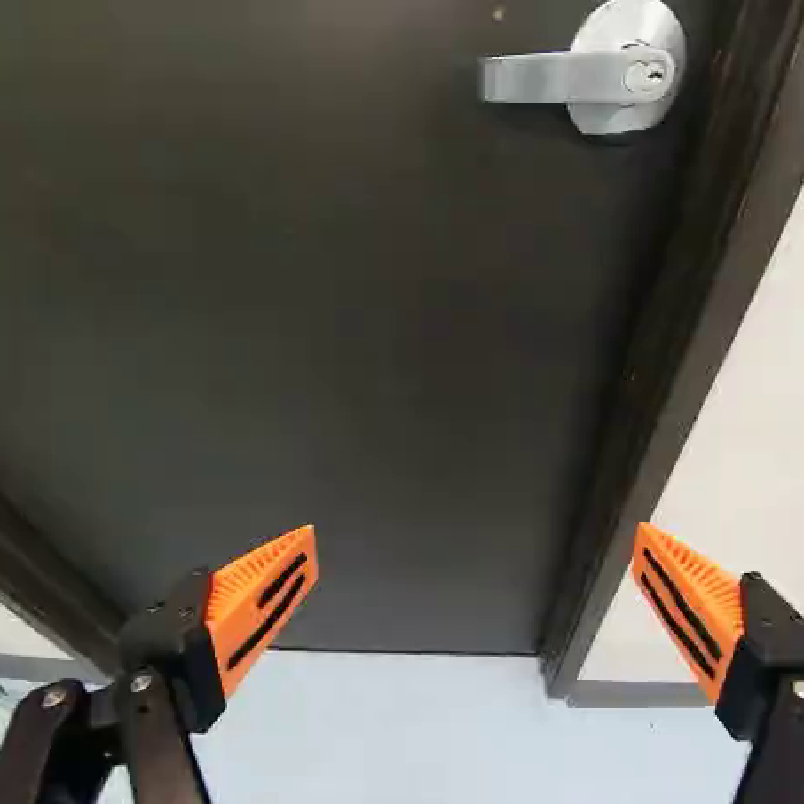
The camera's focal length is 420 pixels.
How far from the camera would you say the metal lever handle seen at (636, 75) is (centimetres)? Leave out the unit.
26.2
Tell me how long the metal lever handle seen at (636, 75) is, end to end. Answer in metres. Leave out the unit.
0.129
